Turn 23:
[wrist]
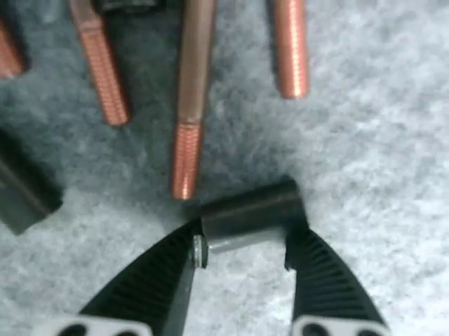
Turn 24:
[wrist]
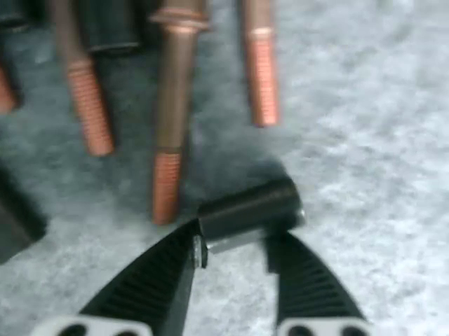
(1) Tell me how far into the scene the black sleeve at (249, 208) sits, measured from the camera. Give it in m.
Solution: 0.107 meters.
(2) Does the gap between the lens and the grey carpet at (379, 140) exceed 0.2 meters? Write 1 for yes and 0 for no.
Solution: 0
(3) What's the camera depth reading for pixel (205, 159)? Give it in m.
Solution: 0.109 meters.
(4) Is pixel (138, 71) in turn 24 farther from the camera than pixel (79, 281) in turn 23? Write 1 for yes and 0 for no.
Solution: 0
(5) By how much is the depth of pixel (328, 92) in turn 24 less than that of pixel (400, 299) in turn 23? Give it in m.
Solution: 0.023 meters.
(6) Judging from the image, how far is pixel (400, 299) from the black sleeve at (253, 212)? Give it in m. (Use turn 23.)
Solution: 0.073 meters.
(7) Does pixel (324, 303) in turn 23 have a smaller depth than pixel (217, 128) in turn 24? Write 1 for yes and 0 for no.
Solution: 1
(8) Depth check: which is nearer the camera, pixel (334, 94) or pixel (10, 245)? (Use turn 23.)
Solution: Pixel (334, 94).
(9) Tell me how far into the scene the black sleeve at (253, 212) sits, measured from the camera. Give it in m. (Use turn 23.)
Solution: 0.102 meters.
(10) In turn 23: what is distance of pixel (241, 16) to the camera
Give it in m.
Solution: 0.088 meters.
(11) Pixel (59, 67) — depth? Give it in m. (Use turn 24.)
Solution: 0.101 meters.
